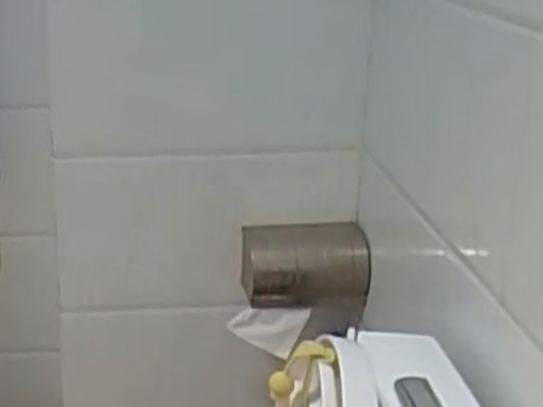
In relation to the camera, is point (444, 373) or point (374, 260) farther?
point (374, 260)

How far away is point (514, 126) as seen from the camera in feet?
3.894

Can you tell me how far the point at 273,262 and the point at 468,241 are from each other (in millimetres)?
328

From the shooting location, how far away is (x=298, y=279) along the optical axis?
4.723 feet

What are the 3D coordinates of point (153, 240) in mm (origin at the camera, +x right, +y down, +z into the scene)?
(-216, 69, 1500)

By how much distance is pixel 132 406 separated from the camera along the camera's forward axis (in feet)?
6.023

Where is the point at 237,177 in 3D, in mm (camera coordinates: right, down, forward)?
(-60, -45, 1456)

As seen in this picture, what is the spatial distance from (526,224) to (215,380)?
0.734 meters

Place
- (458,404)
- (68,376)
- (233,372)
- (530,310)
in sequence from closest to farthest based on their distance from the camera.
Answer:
(458,404) → (530,310) → (233,372) → (68,376)

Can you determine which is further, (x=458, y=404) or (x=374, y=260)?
(x=374, y=260)

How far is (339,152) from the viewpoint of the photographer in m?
1.443

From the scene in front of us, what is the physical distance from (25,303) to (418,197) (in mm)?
930

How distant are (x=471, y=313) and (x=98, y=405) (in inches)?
35.55

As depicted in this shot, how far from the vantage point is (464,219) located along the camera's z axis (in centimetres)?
140.0

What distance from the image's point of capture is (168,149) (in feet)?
4.656

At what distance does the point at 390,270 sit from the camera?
1.441m

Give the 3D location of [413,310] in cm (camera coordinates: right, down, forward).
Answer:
(23.4, 17.8, 141.7)

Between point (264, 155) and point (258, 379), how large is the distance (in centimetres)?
45.9

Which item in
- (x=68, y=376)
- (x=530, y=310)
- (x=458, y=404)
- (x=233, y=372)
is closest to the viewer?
(x=458, y=404)

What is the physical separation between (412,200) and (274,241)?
0.802ft

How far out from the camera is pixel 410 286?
1.420 metres

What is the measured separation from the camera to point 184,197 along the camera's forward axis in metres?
1.465

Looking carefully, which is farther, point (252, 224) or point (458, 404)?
point (252, 224)
